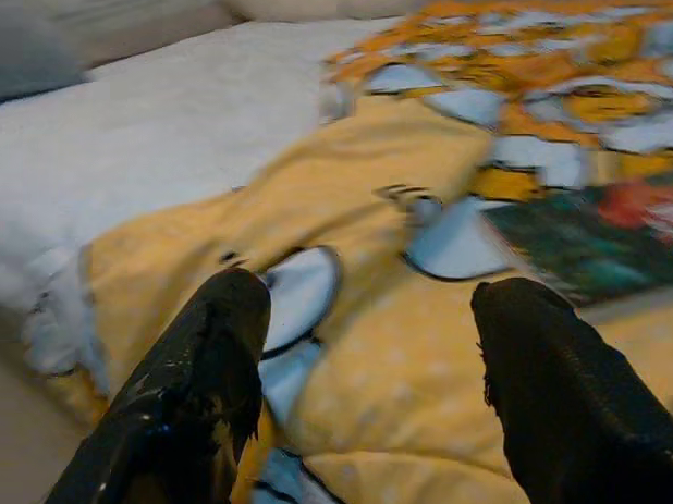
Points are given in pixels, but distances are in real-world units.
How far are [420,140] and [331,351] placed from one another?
0.235 meters

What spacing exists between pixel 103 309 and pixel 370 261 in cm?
24.3

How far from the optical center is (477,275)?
0.329 meters

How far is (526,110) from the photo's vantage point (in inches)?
22.12

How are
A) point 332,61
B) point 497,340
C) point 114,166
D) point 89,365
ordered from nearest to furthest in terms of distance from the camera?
point 497,340, point 89,365, point 114,166, point 332,61

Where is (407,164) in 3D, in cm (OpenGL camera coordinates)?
(6.4, 7.8, -39.8)

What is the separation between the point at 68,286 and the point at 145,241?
0.105 meters

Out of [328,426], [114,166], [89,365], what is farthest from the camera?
[114,166]

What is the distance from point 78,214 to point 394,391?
449mm

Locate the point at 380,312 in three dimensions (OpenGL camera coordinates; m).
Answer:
(0.031, -0.043, -0.310)

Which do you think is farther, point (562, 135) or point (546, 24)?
point (546, 24)

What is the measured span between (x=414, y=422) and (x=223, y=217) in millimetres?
256

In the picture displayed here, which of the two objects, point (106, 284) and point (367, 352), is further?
point (106, 284)

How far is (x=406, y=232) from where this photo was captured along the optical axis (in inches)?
13.08

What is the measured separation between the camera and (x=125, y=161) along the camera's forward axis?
62.8 centimetres

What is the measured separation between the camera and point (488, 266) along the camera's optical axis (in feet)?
1.097

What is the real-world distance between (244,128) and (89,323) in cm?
36.6

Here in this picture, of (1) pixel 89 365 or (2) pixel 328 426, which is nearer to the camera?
(2) pixel 328 426

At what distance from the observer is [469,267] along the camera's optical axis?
0.338 metres

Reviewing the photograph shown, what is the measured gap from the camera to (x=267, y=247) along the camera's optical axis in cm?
33.1

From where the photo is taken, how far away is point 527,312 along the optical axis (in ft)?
0.270

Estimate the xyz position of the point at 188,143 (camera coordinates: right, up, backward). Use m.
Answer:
(-0.216, 0.160, -0.651)

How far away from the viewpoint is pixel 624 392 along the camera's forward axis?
2.41 inches
